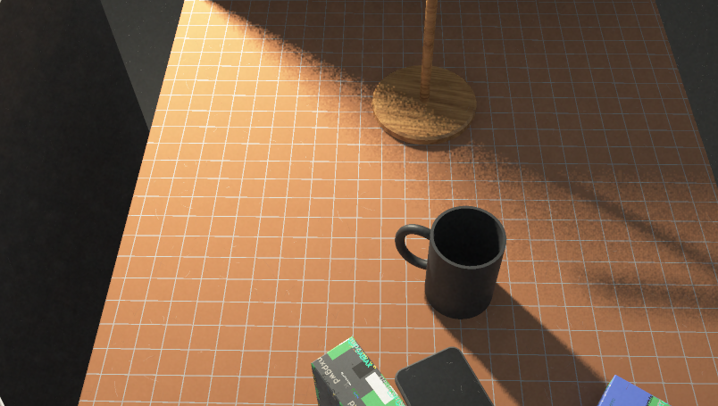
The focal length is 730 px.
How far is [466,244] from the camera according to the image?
0.74m

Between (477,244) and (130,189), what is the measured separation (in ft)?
2.42

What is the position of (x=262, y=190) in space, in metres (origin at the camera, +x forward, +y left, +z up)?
(0.832, 0.111, 0.014)

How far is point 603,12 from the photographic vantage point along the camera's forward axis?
3.302 ft

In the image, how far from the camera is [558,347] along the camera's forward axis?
0.71 m

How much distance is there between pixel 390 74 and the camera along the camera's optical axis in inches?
36.27

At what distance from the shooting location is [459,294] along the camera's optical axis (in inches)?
27.17

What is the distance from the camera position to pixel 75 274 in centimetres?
103.2

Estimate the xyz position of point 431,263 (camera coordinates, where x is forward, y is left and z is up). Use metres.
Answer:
(0.688, -0.069, -0.058)

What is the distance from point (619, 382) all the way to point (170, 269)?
0.46m

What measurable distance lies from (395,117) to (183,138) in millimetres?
257

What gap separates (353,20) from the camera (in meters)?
1.01

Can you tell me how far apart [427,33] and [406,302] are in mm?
297

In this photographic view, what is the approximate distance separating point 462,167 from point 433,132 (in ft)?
0.18

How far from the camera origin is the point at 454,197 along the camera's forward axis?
0.82m

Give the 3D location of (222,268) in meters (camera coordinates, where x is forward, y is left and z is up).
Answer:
(0.771, 0.144, -0.069)

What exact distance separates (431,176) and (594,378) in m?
0.29

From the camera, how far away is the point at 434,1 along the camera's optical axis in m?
0.77
